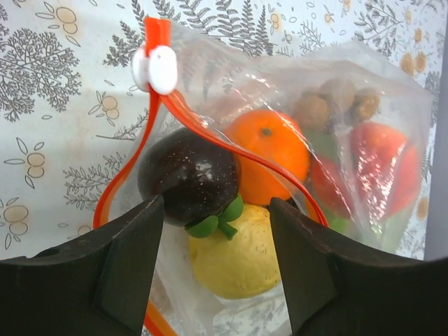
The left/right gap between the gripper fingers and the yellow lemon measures 0.015 meters to the right.
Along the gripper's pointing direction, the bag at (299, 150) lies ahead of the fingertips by 0.053 meters.
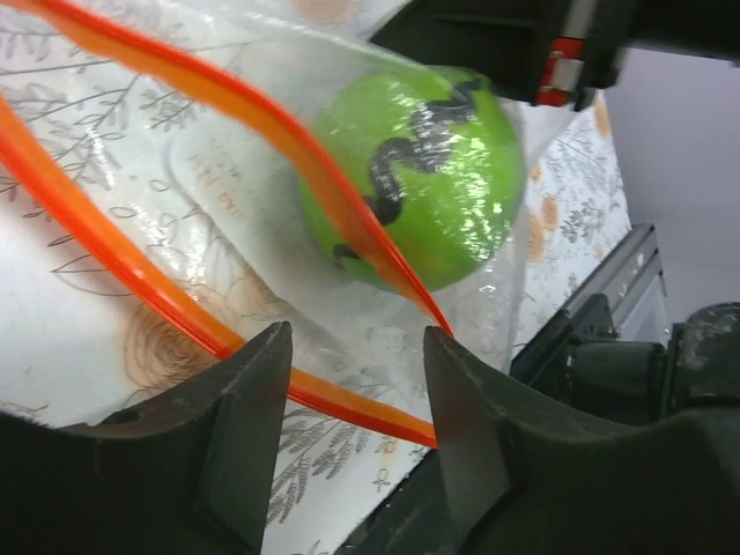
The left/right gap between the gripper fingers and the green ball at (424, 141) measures 0.021 meters to the right.
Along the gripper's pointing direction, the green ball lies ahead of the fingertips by 0.045 meters.
